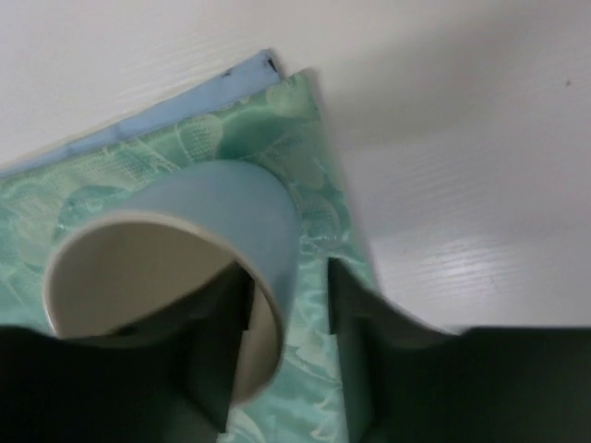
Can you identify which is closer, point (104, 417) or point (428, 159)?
point (104, 417)

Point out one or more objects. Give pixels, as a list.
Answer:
- cup [231, 212]

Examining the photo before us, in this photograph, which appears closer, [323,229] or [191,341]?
[191,341]

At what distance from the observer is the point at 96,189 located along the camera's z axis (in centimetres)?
20.9

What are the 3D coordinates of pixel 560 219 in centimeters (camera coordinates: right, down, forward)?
(13.7, 0.0, 19.1)

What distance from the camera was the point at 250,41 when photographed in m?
0.18

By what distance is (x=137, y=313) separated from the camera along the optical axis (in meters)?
0.15

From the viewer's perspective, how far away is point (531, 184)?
0.19 m

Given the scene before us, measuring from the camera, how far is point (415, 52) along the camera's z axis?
0.560ft

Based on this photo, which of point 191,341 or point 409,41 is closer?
point 191,341

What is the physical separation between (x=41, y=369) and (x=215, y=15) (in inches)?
7.03

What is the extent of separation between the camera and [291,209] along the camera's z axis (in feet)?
0.61

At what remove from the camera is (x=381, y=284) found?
0.706 ft

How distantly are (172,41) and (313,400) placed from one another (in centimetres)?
23.7

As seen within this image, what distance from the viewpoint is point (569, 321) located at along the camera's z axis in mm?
211

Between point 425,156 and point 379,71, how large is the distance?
0.05m

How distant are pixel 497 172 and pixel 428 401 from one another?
17.6 centimetres

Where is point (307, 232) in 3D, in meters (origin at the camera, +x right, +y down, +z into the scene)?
(0.002, 0.008, 0.206)
